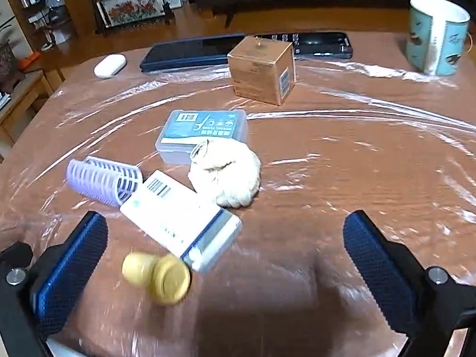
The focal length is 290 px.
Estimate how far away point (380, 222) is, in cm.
19.2
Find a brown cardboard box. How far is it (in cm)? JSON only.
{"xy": [262, 75], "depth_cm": 28.7}
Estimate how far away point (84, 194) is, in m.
0.247
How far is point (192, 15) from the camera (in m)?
1.408
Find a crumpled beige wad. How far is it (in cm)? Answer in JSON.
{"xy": [226, 172], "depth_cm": 21.7}
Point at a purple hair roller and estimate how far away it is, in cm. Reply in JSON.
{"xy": [104, 179], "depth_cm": 22.7}
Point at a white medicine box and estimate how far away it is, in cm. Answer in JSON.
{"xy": [181, 218], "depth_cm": 21.1}
